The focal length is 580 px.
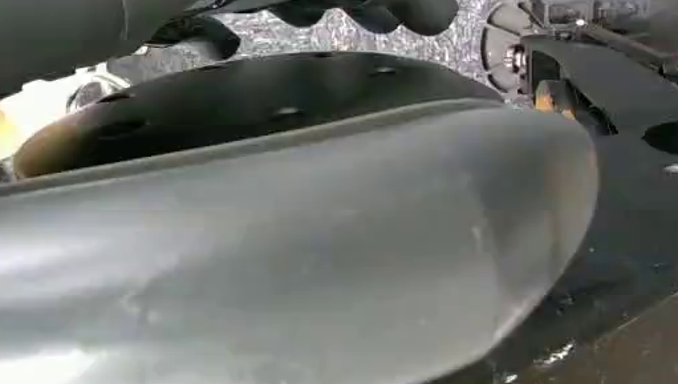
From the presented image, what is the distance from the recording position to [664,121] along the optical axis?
23.7 centimetres

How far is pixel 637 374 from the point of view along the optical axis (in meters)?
0.136

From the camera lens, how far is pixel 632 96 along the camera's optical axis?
28.6 centimetres

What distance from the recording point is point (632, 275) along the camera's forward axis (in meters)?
0.133

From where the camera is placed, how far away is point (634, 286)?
0.429 feet

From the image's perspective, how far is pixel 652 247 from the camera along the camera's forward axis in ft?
0.468

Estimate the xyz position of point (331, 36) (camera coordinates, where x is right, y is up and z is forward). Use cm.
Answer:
(-1.2, 21.1, 77.5)

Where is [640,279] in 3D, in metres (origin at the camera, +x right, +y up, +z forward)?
(0.066, -0.019, 0.132)

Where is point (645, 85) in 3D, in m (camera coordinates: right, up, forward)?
(0.157, 0.055, 0.306)

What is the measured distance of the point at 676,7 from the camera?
1.769 feet

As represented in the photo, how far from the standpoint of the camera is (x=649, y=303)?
0.431 ft

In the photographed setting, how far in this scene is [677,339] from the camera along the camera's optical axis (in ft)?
0.465
